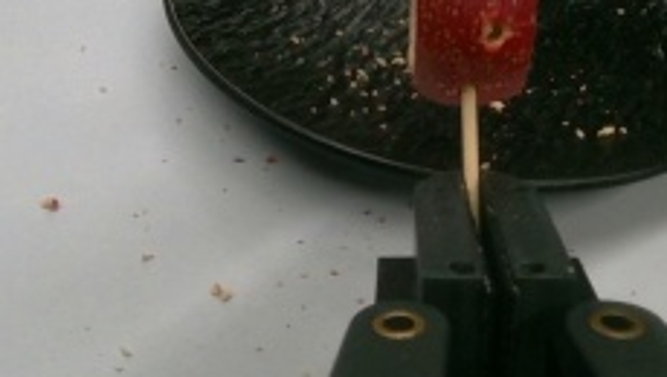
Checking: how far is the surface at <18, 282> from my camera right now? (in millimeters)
Roughly 160 millimeters.

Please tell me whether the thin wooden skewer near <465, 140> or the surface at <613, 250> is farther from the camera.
My answer is the surface at <613, 250>.

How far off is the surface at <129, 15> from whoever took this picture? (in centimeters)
Somewhere near 23.5 centimeters.

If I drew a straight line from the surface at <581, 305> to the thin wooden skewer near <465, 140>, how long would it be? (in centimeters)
About 3.6 centimeters.

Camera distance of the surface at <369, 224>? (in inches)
I'd estimate 6.8 inches.

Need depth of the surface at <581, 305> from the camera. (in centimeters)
Depth: 7.0 centimeters.

